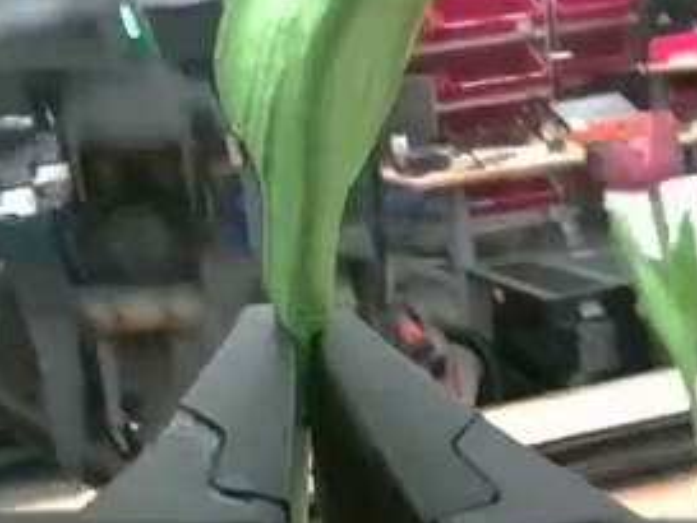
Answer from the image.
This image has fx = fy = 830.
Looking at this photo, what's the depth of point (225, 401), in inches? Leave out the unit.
3.0
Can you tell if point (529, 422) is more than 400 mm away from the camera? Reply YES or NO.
YES
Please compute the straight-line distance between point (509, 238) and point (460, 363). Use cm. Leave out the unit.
136.5
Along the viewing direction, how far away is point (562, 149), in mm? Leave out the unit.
3234
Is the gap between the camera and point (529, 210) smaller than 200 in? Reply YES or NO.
YES
